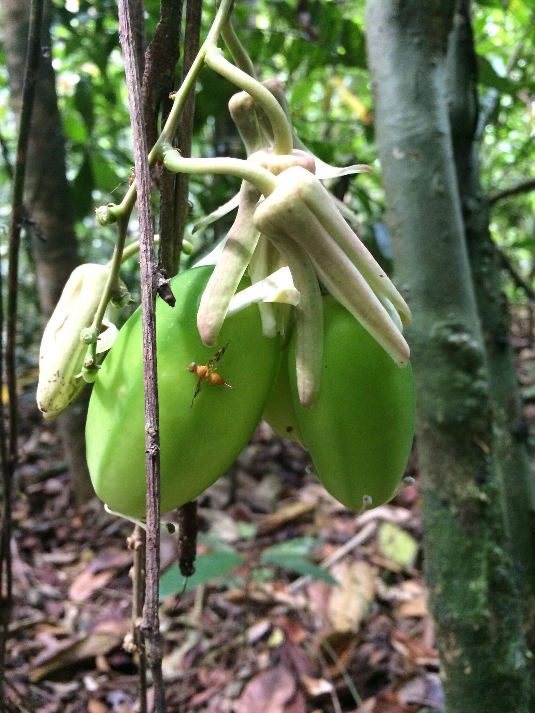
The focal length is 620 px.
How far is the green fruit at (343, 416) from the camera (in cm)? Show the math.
Edge pixels: (329, 295), (367, 510)
True size ≈ 4.4 cm
Size in pixels = √((367 − 329)² + (510 − 295)²) = 218 px
Depth = focal length × true size / size in pixels = 620 × 4.4 / 218 = 12.5 cm
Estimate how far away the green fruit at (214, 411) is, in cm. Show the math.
Edge pixels: (257, 306), (96, 494)
True size ≈ 5.0 cm
Size in pixels = √((257 − 96)² + (494 − 306)²) = 248 px
Depth = focal length × true size / size in pixels = 620 × 5.0 / 248 = 12.5 cm
